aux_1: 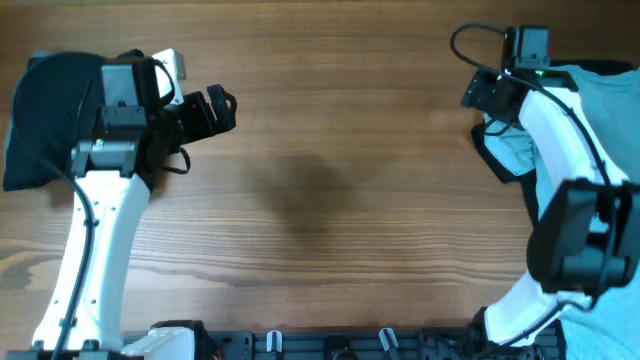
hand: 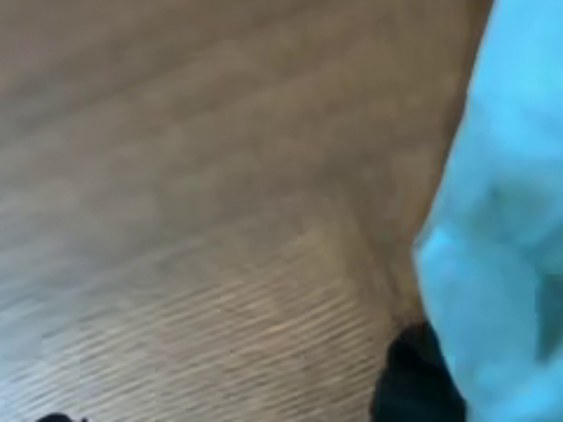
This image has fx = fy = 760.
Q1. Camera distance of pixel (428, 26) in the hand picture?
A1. 18.7 cm.

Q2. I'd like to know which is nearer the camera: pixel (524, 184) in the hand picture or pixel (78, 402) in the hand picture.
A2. Pixel (524, 184) in the hand picture.

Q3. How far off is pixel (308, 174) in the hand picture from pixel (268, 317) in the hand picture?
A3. 3.7 cm.

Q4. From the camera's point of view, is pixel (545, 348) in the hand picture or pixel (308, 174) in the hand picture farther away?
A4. Pixel (308, 174) in the hand picture.

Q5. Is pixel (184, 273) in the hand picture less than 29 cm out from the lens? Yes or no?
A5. Yes.

